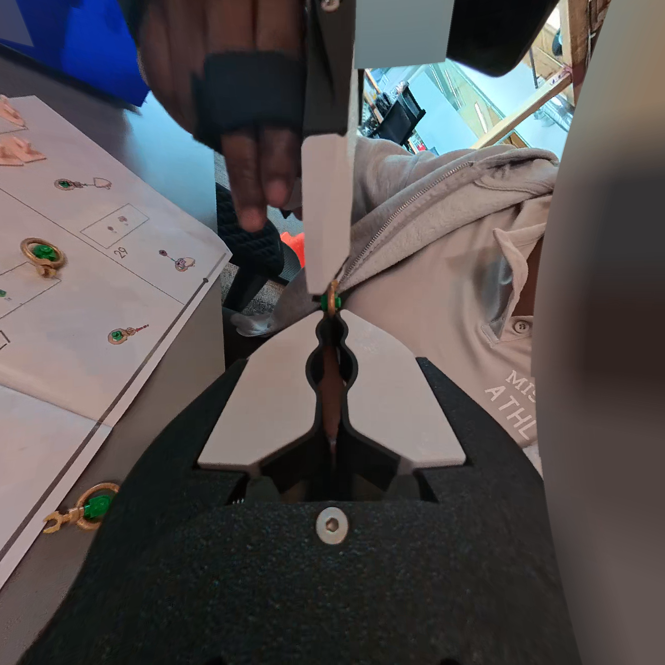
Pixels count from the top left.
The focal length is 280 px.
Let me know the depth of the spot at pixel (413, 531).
I'd estimate 4.9 cm.
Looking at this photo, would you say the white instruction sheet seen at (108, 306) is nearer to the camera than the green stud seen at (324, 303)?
no
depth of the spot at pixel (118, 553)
About 5.0 cm.
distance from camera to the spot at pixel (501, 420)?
That's 24.8 cm.
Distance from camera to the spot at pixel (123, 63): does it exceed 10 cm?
yes
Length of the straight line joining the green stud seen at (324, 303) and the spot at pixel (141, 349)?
Approximately 13.1 cm.
